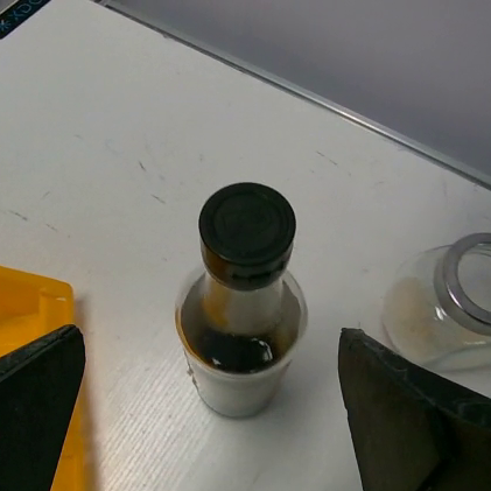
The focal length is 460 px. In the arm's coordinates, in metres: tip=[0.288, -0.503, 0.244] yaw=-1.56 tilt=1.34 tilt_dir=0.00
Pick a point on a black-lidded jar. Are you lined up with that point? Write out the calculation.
Black-lidded jar: pixel (240, 311)
Going straight down, the gripper lands at: (214, 436)
Error right in the picture ≈ 0.011 m
Error up in the picture ≈ 0.018 m
Picture right, in the arm's axes = (cos(yaw), sin(yaw)) = (cos(-1.56), sin(-1.56)) = (0.011, -1.000)
Picture up, in the arm's axes = (-sin(yaw), cos(yaw)) = (1.000, 0.011)
Move = error right × picture right + error up × picture up = 0.011 × (0.011, -1.000) + 0.018 × (1.000, 0.011) = (0.018, -0.011) m
New position = tip + move = (0.288, -0.503) + (0.018, -0.011) = (0.306, -0.514) m
Distance to move = √(0.018² + (-0.011)²) = 0.021 m
Lined up (within 0.02 m)? 0.021 ≥ 0.02, so no
